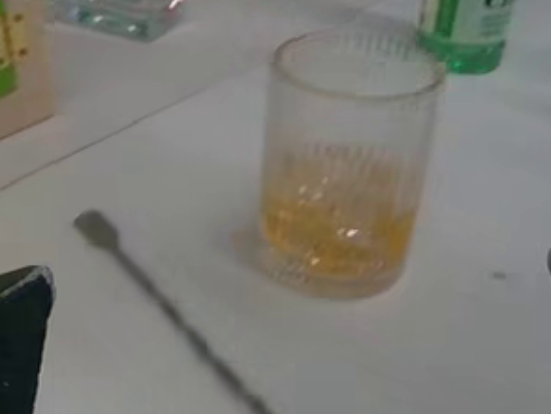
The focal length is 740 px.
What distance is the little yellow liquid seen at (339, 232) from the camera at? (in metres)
Roughly 0.306 m.
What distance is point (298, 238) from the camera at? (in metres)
Roughly 0.310 m.
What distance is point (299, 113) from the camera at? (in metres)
Roughly 0.283 m.
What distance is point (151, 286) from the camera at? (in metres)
Roughly 0.320 m.
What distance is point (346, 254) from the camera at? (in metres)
Roughly 0.312 m.
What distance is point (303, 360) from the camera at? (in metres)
Roughly 0.288 m.
